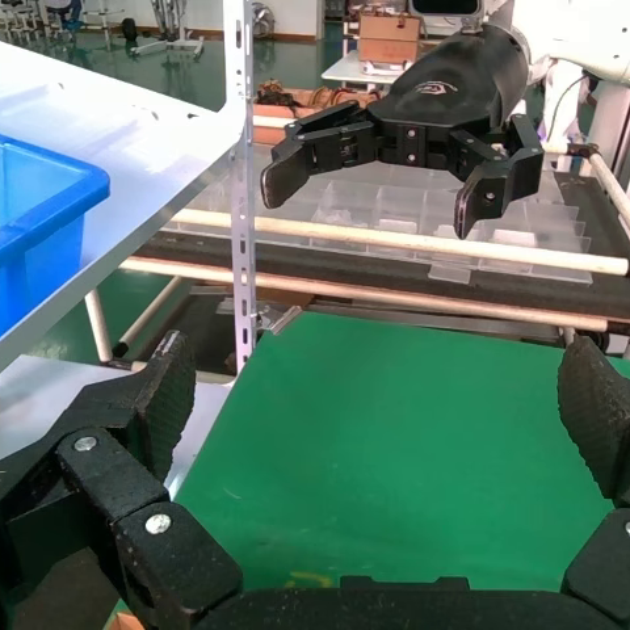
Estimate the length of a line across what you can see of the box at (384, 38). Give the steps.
Real size: about 34.1 cm
Edge pixels: (360, 38), (419, 40)
Size in the image = sqrt((419 - 360)^2 + (40 - 38)^2) = 59 px
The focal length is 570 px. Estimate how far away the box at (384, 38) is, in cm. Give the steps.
Depth = focal length * real size / size in the image = 570 * 34.1 / 59 = 329.4 cm
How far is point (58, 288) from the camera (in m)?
0.34
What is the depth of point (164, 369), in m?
0.14
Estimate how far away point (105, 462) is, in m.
0.10
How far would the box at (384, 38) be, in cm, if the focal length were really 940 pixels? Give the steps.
Depth = focal length * real size / size in the image = 940 * 34.1 / 59 = 543.3 cm
